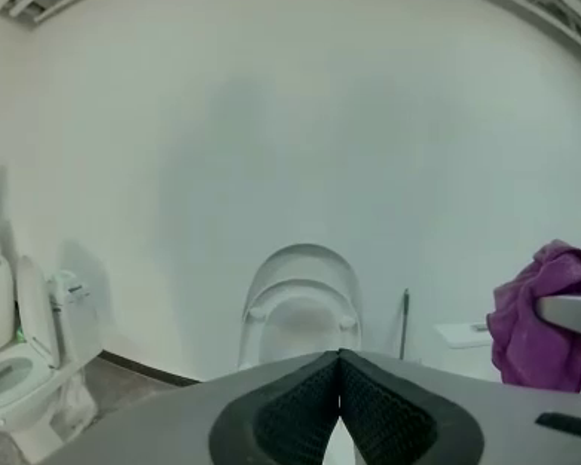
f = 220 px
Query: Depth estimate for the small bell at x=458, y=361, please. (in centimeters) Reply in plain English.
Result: This image doesn't seem to have a small bell in it.
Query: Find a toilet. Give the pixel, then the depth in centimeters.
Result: x=302, y=303, 68.6 cm
